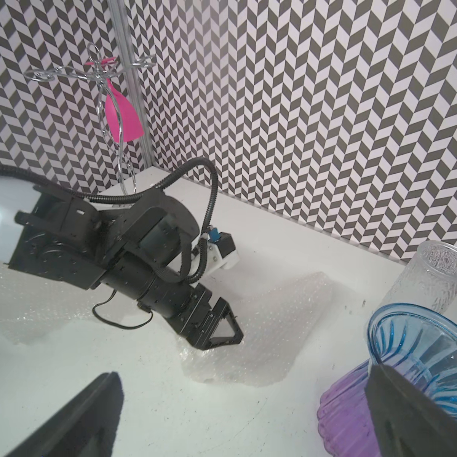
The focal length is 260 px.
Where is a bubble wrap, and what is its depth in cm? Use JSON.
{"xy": [279, 316], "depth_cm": 48.0}
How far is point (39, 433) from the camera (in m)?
0.064
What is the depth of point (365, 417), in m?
0.269
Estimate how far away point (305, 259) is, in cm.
60.8
